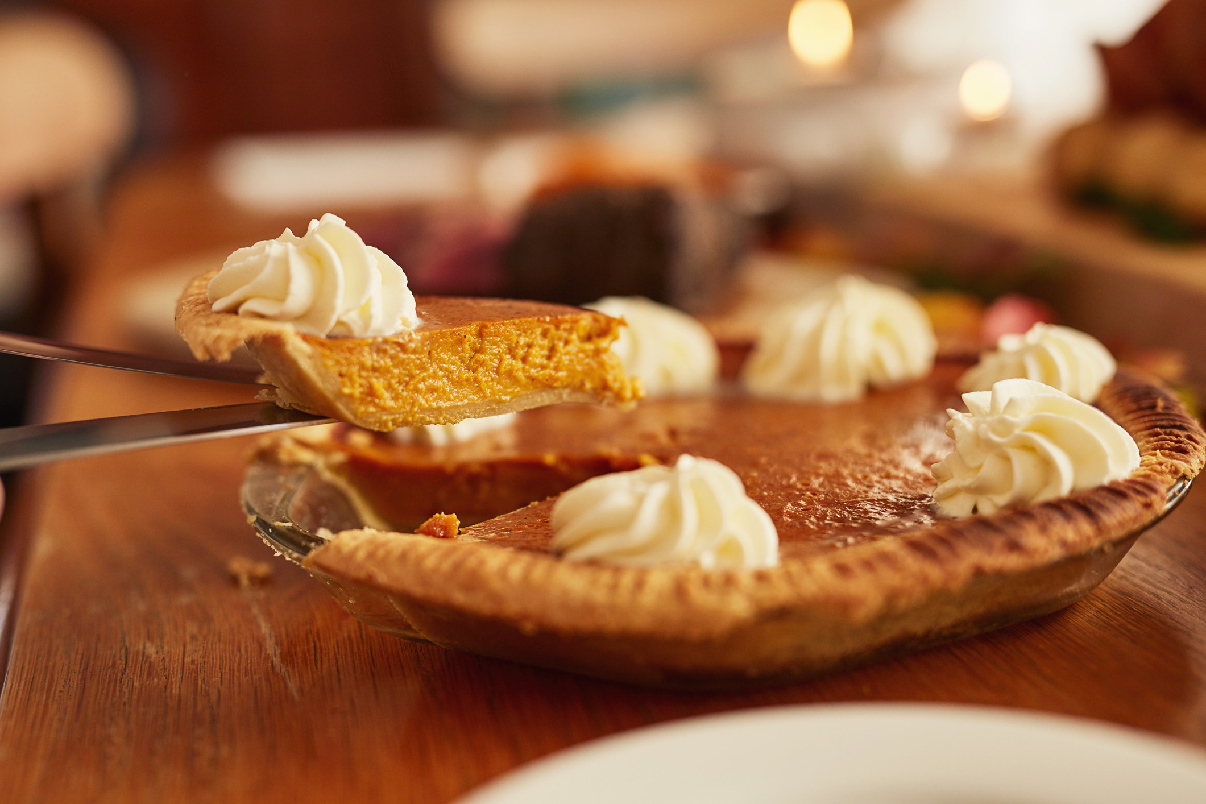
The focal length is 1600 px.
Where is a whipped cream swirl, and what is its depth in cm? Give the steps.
Location: (664, 517)
Edges: (554, 515), (773, 525)
Size in the image = √((773 - 554)² + (525 - 515)²) = 219 px
Real size ≈ 5.0 cm
Depth = focal length · real size / size in the image = 1600 · 5.0 / 219 = 36.5 cm
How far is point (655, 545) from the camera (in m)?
0.359
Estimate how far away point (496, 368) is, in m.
0.447
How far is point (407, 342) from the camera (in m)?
0.425
